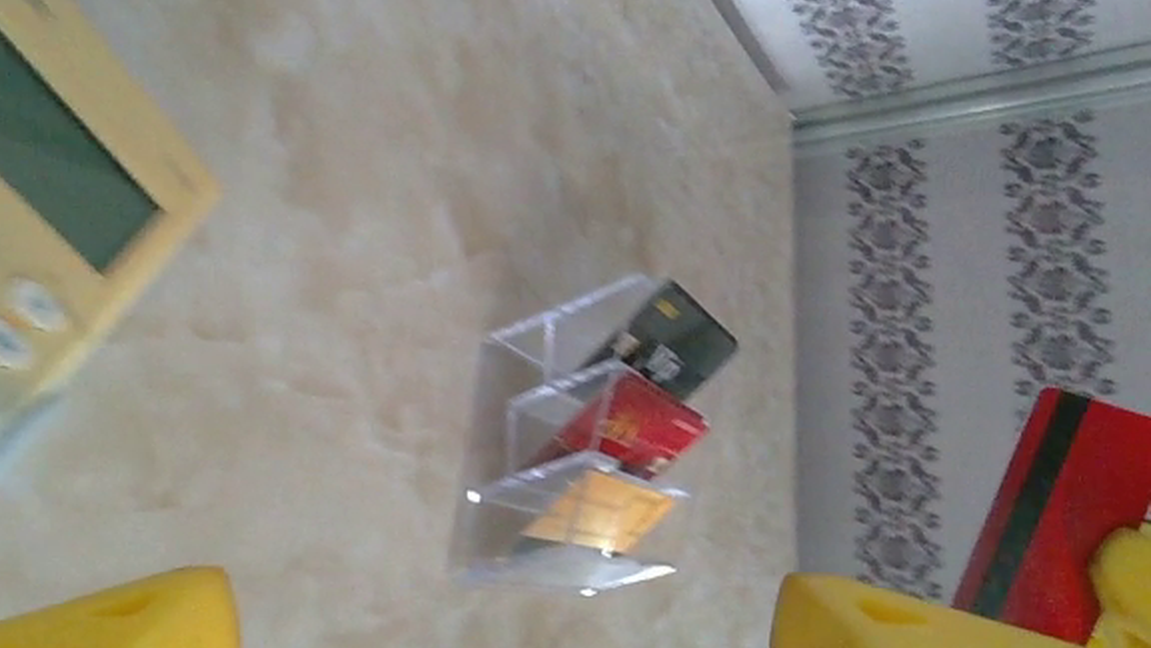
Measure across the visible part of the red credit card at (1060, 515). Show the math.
True size ≈ 3.3 cm
Edges: (998, 490), (1107, 535)
Size in pixels = √((1107 − 998)² + (535 − 490)²) = 118 px
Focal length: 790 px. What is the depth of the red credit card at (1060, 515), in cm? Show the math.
Distance = focal length × true size / size in pixels = 790 × 3.3 / 118 = 22.1 cm
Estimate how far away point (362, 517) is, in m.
0.252
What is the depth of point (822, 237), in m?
0.800
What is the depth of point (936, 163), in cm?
75.4
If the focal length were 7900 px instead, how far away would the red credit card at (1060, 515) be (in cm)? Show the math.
Distance = focal length × true size / size in pixels = 7900 × 3.3 / 118 = 220.9 cm
